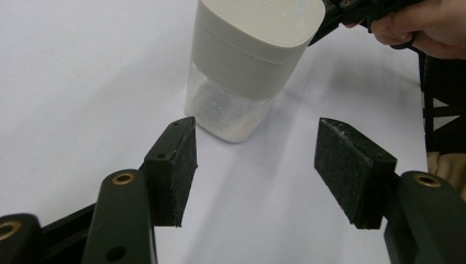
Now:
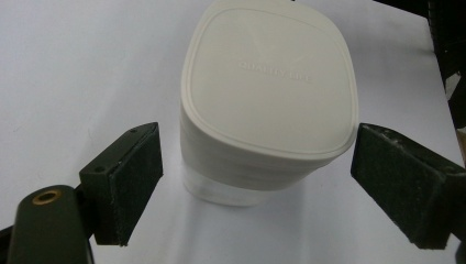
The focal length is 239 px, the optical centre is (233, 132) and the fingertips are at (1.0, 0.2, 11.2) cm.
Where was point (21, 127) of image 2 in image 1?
[75, 44]
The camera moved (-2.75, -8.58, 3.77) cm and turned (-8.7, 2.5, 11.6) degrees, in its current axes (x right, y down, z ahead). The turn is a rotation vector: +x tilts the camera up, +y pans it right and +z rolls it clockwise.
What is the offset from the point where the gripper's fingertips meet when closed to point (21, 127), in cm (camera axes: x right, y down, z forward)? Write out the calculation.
In image 1: (75, 44)
Lens distortion: small
Corrected for the turn = (75, 44) rotated by (8.7, -2.5, -11.6) degrees = (29, 36)
Parallax in y = 36 - 127 = -91 px
Pixels from centre = 36 - 132 = -96 px
Depth = (focal length * move down - pixels from centre * move ahead) / parallax = (239 * (-8.58) - (-96) * 3.77) / (-91) = (-2050.62 - (-361.92)) / (-91) = -1688.7 / (-91) = 18.6 cm
Right of the camera = (x - centre x) * depth / focal length = (21 - 233) * 18.6 / 239 = -16.5 cm
Down from the camera = (y - centre y) * depth / focal length = (127 - 132) * 18.6 / 239 = -0.4 cm
Offset = (right, down, depth) - fingertips = (-16.5, -0.4, 18.6) - (1.0, 0.2, 11.2) = (-17.5, -0.6, 7.4) cm
Between the fingers? no
